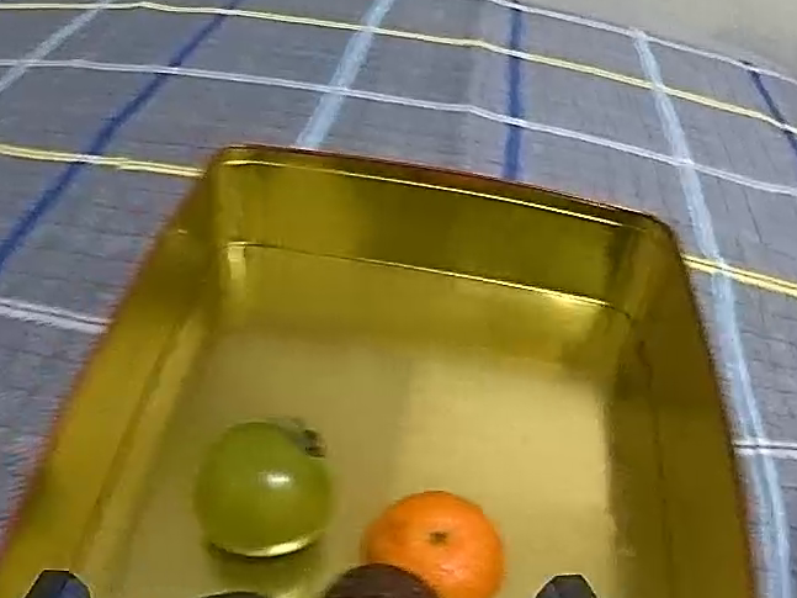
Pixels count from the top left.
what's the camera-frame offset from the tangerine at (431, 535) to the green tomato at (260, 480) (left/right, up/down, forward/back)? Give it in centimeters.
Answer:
Left 4.4cm / up 1.3cm / forward 0.8cm.
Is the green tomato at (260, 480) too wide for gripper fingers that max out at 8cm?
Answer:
No.
